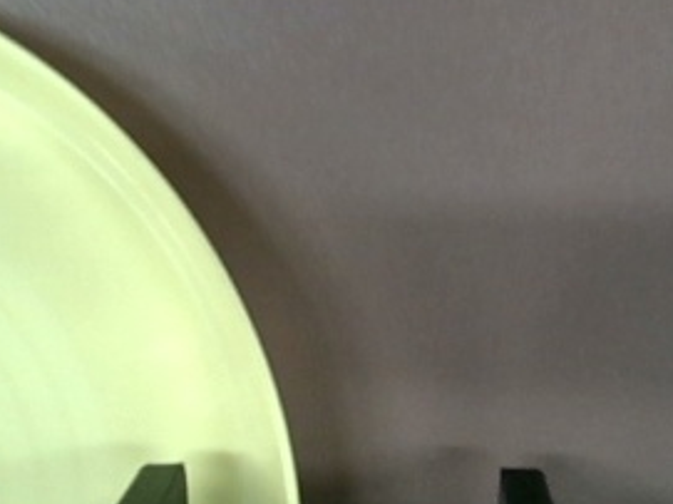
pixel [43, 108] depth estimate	15.7cm.
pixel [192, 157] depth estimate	16.9cm.
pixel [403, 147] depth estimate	16.6cm.
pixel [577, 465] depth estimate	16.9cm.
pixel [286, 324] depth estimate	17.1cm.
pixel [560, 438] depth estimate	16.9cm.
